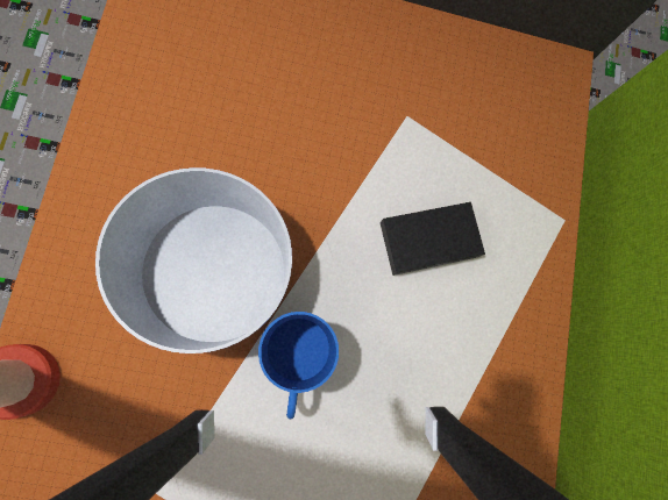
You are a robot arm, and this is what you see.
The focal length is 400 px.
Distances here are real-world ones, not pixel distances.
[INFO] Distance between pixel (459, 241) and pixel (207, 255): 14 inches
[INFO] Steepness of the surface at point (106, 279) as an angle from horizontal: 85 degrees
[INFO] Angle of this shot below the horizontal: 76 degrees
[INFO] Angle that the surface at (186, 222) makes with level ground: 0 degrees
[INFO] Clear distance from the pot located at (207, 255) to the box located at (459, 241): 6 inches
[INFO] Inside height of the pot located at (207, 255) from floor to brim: 4 inches
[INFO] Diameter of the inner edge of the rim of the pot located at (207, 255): 8 inches
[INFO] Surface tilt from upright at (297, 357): 90 degrees
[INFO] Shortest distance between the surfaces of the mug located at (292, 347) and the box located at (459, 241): 5 inches
